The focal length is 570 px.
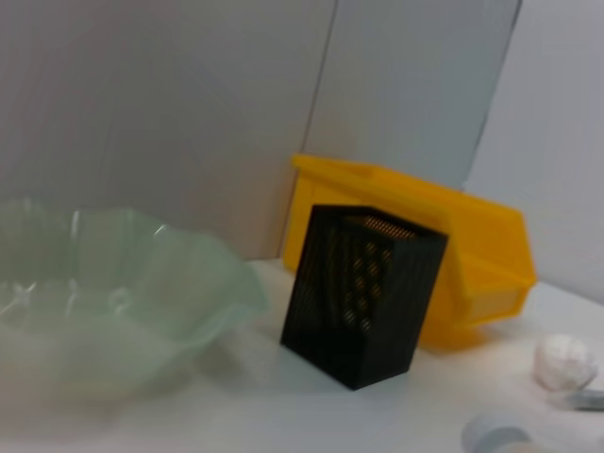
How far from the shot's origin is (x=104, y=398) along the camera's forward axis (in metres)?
0.312

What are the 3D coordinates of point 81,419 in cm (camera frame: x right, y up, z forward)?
(-10.7, -9.5, 29.0)

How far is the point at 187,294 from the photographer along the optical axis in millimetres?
413

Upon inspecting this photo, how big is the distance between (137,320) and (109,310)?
0.023 m

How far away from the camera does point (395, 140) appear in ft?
2.385

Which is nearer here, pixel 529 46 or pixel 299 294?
pixel 299 294

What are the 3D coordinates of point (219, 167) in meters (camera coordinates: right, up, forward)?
(-0.071, 0.057, 0.532)

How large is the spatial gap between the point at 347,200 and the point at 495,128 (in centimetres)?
44.7

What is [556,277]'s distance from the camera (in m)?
0.831

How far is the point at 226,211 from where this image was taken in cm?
55.6

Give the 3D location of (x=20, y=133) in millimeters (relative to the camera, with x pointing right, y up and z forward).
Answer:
(-190, 66, 400)

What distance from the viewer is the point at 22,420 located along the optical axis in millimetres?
279

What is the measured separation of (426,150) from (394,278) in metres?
0.456

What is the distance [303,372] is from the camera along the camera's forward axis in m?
0.391

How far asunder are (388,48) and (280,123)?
17.9 cm

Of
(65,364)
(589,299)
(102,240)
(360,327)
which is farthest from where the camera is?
(589,299)

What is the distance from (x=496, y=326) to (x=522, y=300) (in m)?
0.051

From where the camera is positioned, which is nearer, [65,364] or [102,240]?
[65,364]

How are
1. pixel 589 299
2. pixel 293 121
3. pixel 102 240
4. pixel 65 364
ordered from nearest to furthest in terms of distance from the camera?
pixel 65 364
pixel 102 240
pixel 293 121
pixel 589 299

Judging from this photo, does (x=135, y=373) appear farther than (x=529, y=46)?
No

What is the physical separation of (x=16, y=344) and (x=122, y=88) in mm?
204

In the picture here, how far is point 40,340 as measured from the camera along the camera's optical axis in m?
0.349

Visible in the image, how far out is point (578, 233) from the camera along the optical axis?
2.665ft
